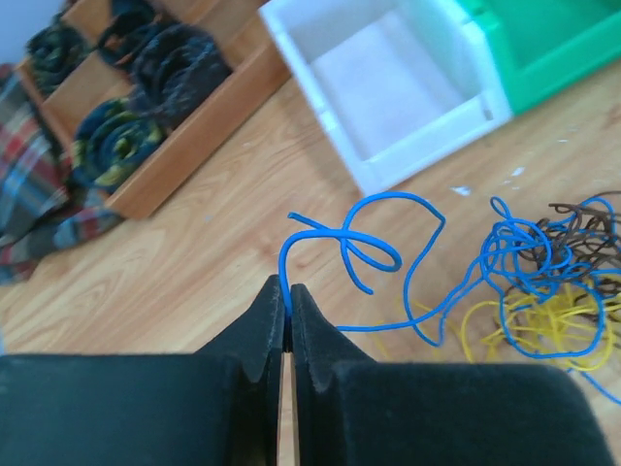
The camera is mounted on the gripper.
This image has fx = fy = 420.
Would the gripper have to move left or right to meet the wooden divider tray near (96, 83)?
Left.
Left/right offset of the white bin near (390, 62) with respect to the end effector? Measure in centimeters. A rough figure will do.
9 centimetres right.
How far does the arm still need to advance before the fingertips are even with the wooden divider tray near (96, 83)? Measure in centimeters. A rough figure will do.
34 centimetres.
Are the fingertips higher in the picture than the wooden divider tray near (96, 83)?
No.
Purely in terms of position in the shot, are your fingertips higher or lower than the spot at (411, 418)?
Higher.
